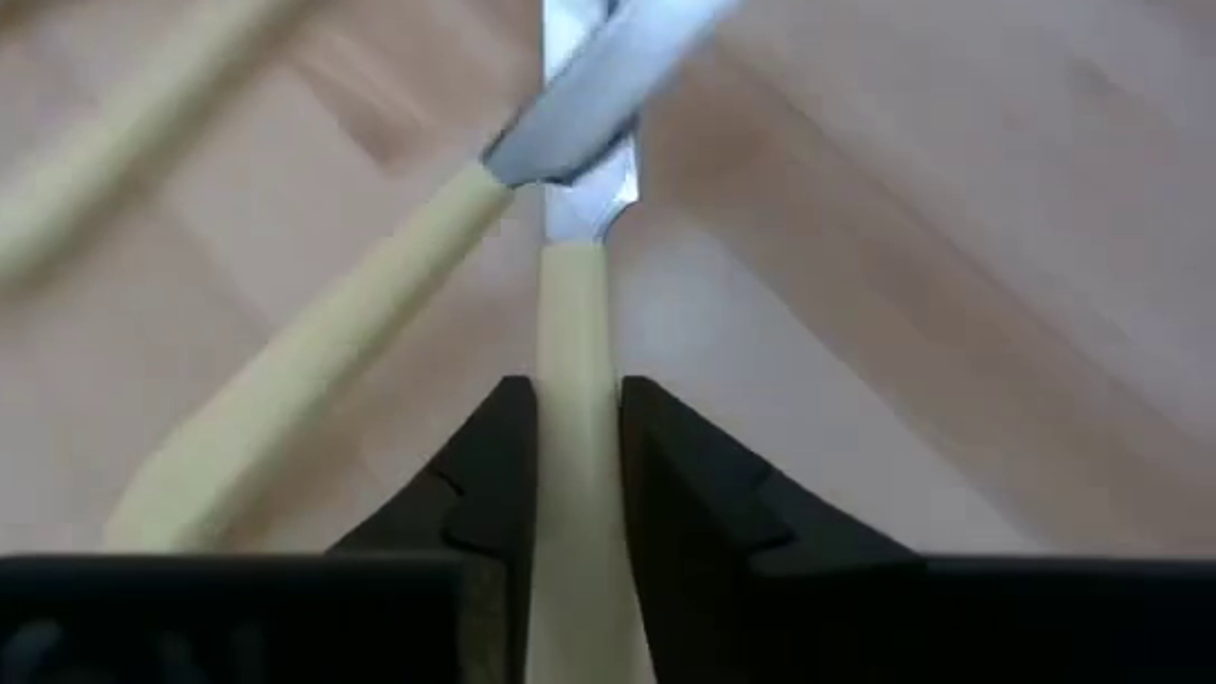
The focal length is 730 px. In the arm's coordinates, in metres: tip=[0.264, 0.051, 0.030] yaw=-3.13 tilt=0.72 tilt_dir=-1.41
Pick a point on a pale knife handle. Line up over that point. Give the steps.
Pale knife handle: pixel (1, 240)
Where the gripper would land: (594, 441)
Gap right in the picture ≈ -0.137 m
Gap up in the picture ≈ 0.049 m
Picture right, in the arm's axes = (cos(yaw), sin(yaw)) = (cos(-3.13), sin(-3.13)) = (-1.000, -0.012)
Picture up, in the arm's axes = (-sin(yaw), cos(yaw)) = (0.012, -1.000)
Move = gap right · picture right + gap up · picture up = -0.137 · (-1.000, -0.012) + 0.049 · (0.012, -1.000) = (0.138, -0.047) m
New position = tip + move = (0.264, 0.051) + (0.138, -0.047) = (0.402, 0.004) m
Length of the move = √(0.138² + (-0.047)²) = 0.146 m
Lined up already (within 0.02 m)? 0.146 ≥ 0.02, so no
